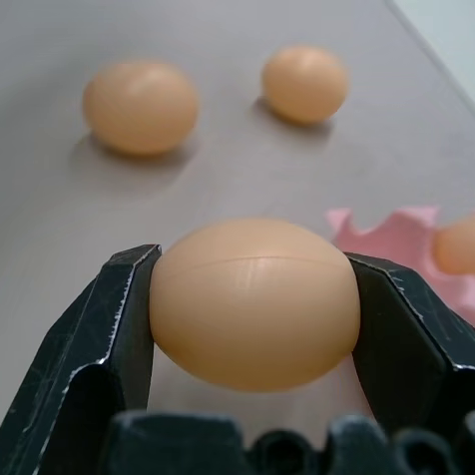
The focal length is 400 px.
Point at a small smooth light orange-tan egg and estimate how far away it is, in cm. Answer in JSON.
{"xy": [253, 300], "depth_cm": 7.5}
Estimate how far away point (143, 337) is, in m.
0.078
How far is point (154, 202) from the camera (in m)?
0.163
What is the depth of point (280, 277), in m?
0.077
